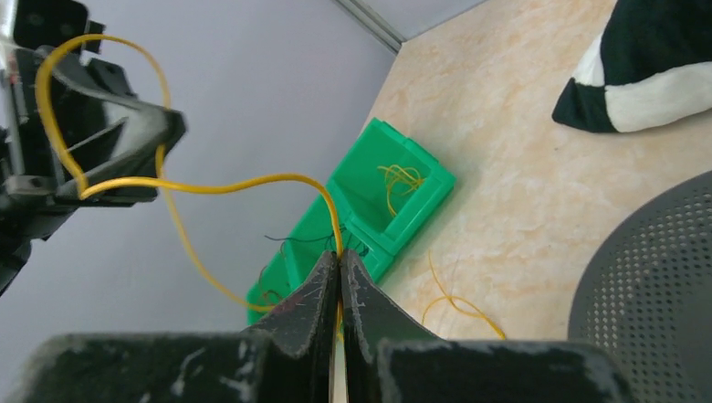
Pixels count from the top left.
(1) If you measured straight from the spot at (88, 146) to the spot at (15, 115) with a ruler, what would you get?
[1] 30.4 centimeters [2] 16.8 centimeters [3] 9.3 centimeters [4] 5.1 centimeters
Solution: [4] 5.1 centimeters
(2) Which is further into the scene, the spot at (15, 115) or the spot at (696, 394)?
[1] the spot at (696, 394) [2] the spot at (15, 115)
Solution: [2] the spot at (15, 115)
(3) Looking at this photo, what's the depth of the spot at (575, 240)?
[1] 62.1 centimeters [2] 33.6 centimeters
Solution: [2] 33.6 centimeters
(4) Compute the depth of the spot at (476, 2) in camera coordinates.
[1] 233.0 centimeters [2] 104.0 centimeters [3] 155.7 centimeters [4] 69.5 centimeters
Solution: [4] 69.5 centimeters
(5) Tell me which of the spot at (88, 146) and the spot at (626, 52) is more distant from the lens.
[1] the spot at (88, 146) [2] the spot at (626, 52)
Solution: [2] the spot at (626, 52)
(6) How far back from the lens is the spot at (645, 178)?
[1] 14.6 centimeters [2] 31.5 centimeters
Solution: [2] 31.5 centimeters
